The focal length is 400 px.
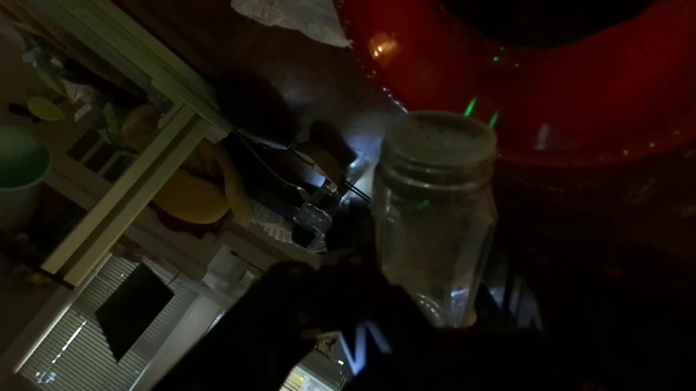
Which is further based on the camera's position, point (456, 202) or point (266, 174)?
point (266, 174)

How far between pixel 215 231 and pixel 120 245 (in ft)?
2.016

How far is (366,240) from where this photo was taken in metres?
0.141

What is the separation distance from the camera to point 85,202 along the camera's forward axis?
2.173 metres

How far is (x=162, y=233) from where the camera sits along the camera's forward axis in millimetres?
2063

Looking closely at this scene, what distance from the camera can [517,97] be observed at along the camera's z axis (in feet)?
0.663

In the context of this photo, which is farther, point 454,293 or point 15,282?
point 15,282

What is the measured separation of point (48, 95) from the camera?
805mm

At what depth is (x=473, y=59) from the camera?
0.210 m

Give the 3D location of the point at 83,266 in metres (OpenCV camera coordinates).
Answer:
(-0.286, 0.075, 0.427)

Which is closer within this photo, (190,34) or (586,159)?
(586,159)

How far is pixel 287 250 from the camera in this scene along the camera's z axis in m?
2.009

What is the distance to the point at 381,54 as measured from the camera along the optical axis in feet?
0.655

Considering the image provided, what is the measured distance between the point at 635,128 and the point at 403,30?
0.362ft

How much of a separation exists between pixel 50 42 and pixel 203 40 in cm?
42.3

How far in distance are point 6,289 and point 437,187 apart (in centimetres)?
297.2

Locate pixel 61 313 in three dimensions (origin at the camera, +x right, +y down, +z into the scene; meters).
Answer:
(-1.712, 0.693, 2.360)
